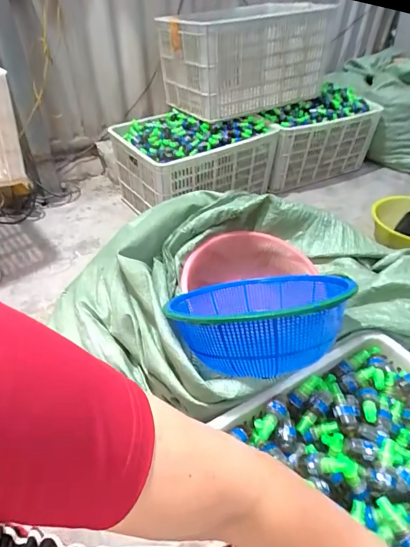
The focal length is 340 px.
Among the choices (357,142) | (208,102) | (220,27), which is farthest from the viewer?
(357,142)

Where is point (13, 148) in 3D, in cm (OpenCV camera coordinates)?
(-58.0, -37.8, 102.9)

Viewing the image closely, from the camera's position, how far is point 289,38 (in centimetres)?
125.0

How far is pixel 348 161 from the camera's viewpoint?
5.527 feet

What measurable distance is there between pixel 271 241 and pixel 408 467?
2.002ft

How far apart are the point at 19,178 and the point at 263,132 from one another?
90.7 centimetres

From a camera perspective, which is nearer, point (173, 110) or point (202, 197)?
point (202, 197)

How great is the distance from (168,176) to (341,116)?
0.804 m

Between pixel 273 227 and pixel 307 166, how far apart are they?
2.296 feet

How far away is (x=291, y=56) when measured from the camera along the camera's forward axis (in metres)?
1.298

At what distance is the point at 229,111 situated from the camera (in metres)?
1.296

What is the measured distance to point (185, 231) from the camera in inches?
35.41

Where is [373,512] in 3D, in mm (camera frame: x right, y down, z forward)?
(219, 311, 441)

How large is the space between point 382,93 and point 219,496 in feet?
6.073

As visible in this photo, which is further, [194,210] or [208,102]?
[208,102]

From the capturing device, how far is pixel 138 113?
5.709 ft

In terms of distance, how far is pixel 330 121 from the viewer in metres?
1.433

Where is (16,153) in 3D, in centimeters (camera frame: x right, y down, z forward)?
(-57.7, -36.8, 104.3)

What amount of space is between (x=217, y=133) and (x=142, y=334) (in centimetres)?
92.1

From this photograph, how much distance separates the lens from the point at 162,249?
889mm

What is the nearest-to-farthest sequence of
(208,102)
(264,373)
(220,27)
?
(264,373) → (220,27) → (208,102)

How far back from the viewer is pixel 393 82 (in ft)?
5.176

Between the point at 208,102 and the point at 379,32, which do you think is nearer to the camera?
the point at 208,102
